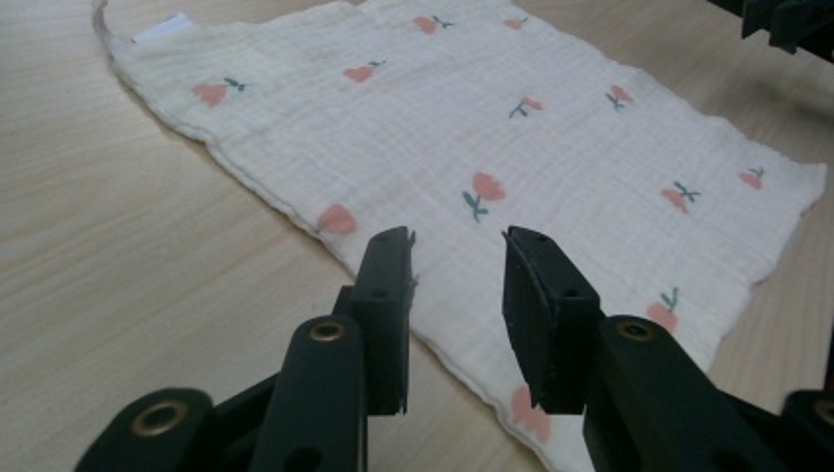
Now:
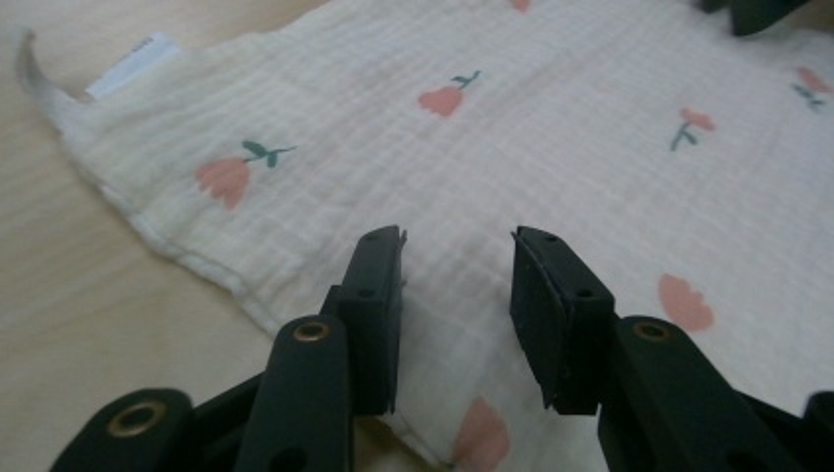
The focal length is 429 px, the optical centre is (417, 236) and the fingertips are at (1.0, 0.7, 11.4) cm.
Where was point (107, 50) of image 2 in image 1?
[148, 18]
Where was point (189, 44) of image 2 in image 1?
[200, 22]
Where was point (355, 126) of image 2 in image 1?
[297, 78]
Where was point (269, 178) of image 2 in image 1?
[237, 96]
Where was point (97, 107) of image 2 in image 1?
[137, 46]
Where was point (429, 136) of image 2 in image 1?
[345, 90]
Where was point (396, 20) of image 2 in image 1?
[338, 28]
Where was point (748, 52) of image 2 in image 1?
[584, 74]
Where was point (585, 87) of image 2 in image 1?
[458, 78]
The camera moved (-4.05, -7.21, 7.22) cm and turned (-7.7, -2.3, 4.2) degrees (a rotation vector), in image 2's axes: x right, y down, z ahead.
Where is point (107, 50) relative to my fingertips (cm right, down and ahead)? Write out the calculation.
In image 1: (148, 18)
Lens distortion: small
With the camera's turn undone = (148, 18) rotated by (7.7, 2.3, -4.2) degrees = (134, -32)
Parallax in y = -32 - 50 = -82 px
Pixels from centre = -32 - 236 = -268 px
Depth = (focal length · move down - pixels from centre · move ahead) / parallax = (429 · (-7.21) - (-268) · 7.22) / (-82) = (-3093.09 - (-1934.96)) / (-82) = -1158.13 / (-82) = 14.1 cm
Right of the camera = (x - centre x) · depth / focal length = (107 - 417) · 14.1 / 429 = -10.2 cm
Down from the camera = (y - centre y) · depth / focal length = (50 - 236) · 14.1 / 429 = -6.1 cm
Offset = (right, down, depth) - fingertips = (-10.2, -6.1, 14.1) - (1.0, 0.7, 11.4) = (-11.2, -6.8, 2.7) cm
Would the fingertips close on that exact spot? no
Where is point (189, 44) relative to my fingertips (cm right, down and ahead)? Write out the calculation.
In image 1: (200, 22)
Lens distortion: small
With the camera's turn undone = (200, 22) rotated by (7.7, 2.3, -4.2) degrees = (187, -33)
Parallax in y = -33 - 44 = -77 px
Pixels from centre = -33 - 236 = -269 px
Depth = (focal length · move down - pixels from centre · move ahead) / parallax = (429 · (-7.21) - (-269) · 7.22) / (-77) = (-3093.09 - (-1942.18)) / (-77) = -1150.91 / (-77) = 14.9 cm
Right of the camera ≈ -8.0 cm
Down from the camera ≈ -6.8 cm
Offset = (right, down, depth) - fingertips = (-8.0, -6.8, 14.9) - (1.0, 0.7, 11.4) = (-9.0, -7.5, 3.5) cm
Would the fingertips close on that exact spot? no
